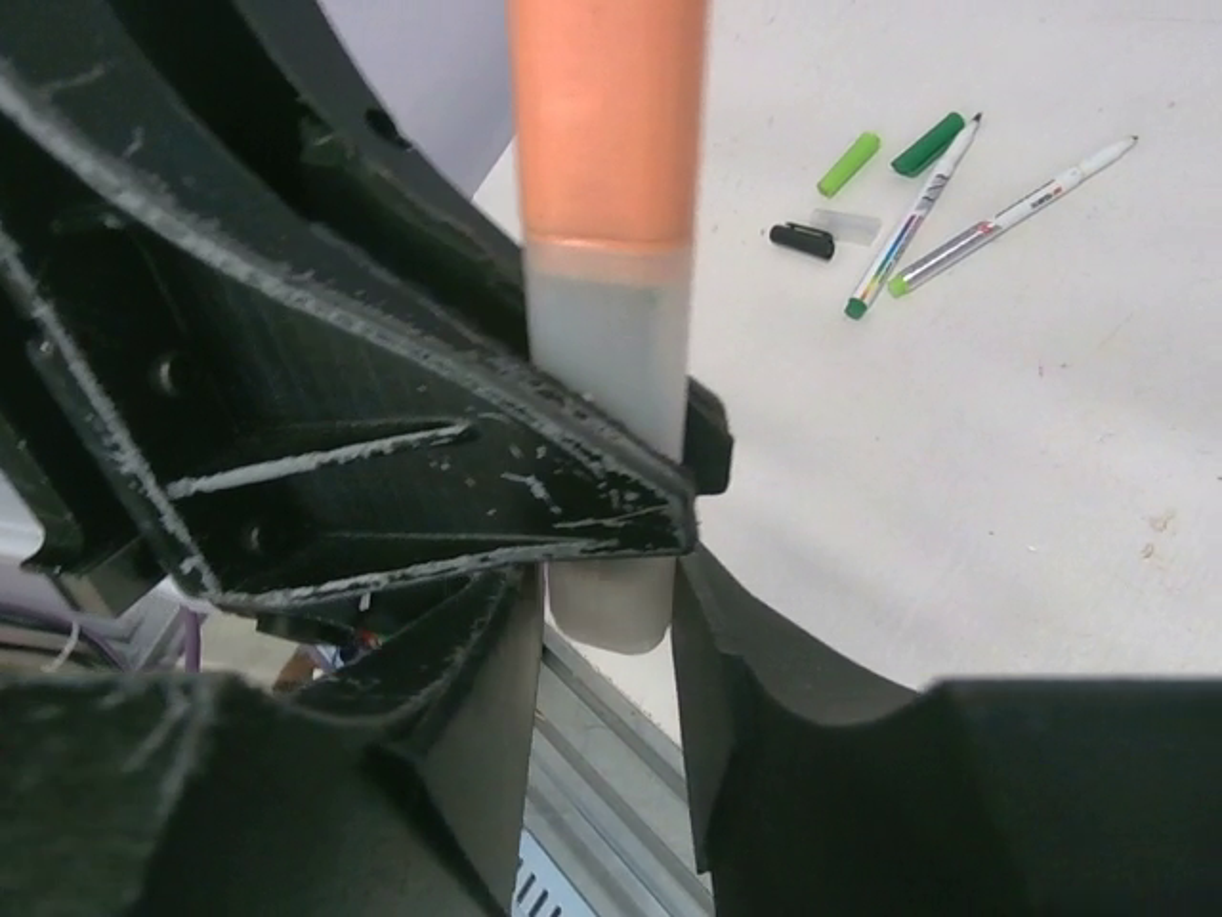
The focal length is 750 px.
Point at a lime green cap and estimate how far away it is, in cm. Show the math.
Position in the image: (860, 153)
Edges: (820, 192), (877, 135)
Apparent span = √((877 - 820)² + (192 - 135)²) = 81 px
True span ≈ 4.5 cm
Distance = focal length · true span / apparent span = 750 · 4.5 / 81 = 41.7 cm
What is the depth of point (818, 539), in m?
0.371
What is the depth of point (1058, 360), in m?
0.342
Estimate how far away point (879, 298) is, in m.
0.402
